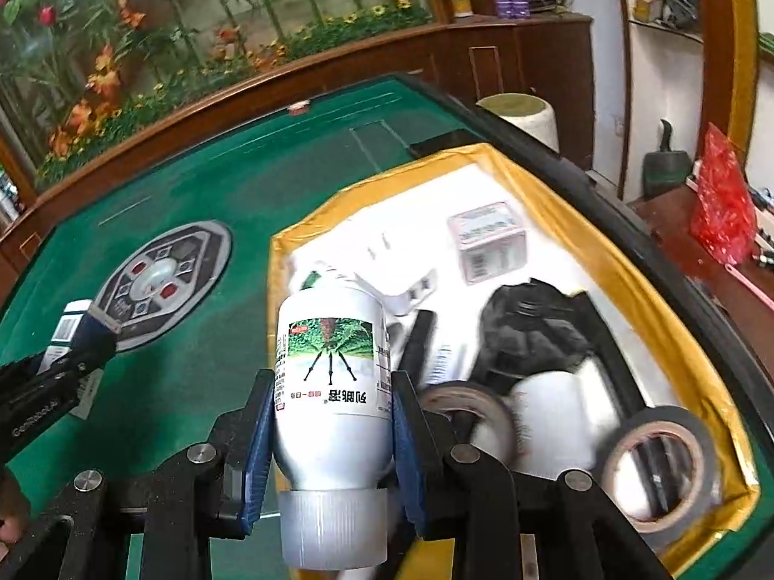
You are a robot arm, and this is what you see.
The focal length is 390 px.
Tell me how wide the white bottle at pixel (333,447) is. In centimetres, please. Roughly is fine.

3 centimetres

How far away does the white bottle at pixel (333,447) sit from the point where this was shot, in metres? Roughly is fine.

0.09 metres

